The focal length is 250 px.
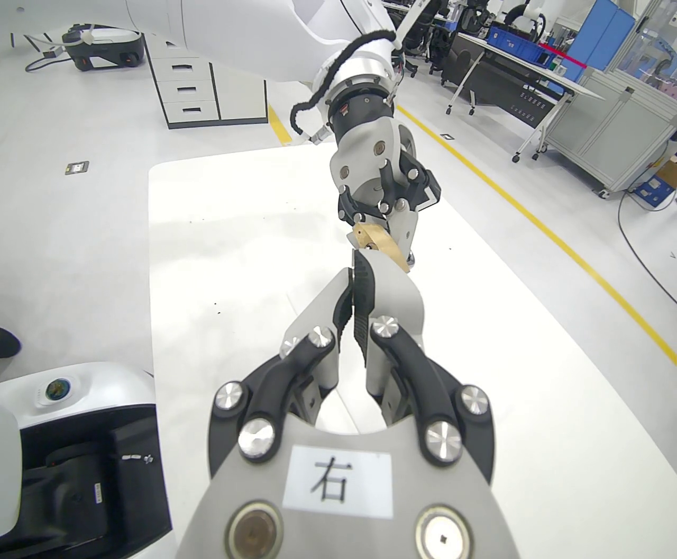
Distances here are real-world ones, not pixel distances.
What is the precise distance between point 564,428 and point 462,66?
442.9 centimetres

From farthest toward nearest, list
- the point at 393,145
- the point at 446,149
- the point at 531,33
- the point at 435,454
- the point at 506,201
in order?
the point at 531,33
the point at 446,149
the point at 506,201
the point at 393,145
the point at 435,454

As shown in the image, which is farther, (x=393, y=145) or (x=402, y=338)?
(x=393, y=145)

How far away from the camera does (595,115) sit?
2315mm

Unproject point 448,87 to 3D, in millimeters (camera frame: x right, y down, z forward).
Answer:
(1575, -2666, 3705)

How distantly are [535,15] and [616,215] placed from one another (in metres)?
2.631

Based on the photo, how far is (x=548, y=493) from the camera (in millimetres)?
267

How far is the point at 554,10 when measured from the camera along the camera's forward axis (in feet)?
14.587

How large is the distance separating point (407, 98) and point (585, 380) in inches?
142.69

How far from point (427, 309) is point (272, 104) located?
2.868m

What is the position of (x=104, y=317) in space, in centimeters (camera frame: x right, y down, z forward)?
(-111.7, 24.8, 108.7)

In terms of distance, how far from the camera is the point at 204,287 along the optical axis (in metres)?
0.383

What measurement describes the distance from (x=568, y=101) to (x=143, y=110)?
4.180 metres

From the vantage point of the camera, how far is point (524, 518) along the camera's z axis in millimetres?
251

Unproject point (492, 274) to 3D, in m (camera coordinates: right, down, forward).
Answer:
(0.276, 0.018, 0.465)

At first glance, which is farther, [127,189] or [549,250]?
[549,250]

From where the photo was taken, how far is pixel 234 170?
564mm

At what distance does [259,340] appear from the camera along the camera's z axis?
0.344m

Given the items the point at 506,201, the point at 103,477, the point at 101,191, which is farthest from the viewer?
the point at 506,201

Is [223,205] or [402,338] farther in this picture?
[223,205]

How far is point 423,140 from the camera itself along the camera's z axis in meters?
2.536

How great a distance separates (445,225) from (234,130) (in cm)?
227.3

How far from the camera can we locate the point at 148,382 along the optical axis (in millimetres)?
590
